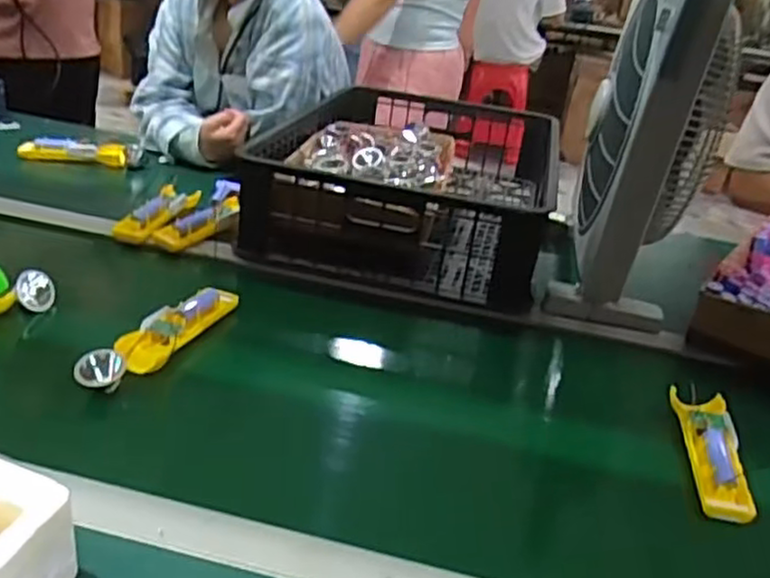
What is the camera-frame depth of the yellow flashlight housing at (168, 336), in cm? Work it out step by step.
Edge pixels: (126, 371), (233, 292)
Actual size across the view ≈ 14.2 cm
Apparent size = √((233 - 126)² + (371 - 292)²) = 133 px
Focal length ≈ 710 px
Distance from the camera = focal length · actual size / apparent size = 710 · 14.2 / 133 = 75.8 cm
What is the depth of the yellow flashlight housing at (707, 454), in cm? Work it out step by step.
Edge pixels: (674, 385), (715, 519)
Actual size across the view ≈ 13.6 cm
Apparent size = √((715 - 674)² + (519 - 385)²) = 140 px
Distance from the camera = focal length · actual size / apparent size = 710 · 13.6 / 140 = 69.0 cm
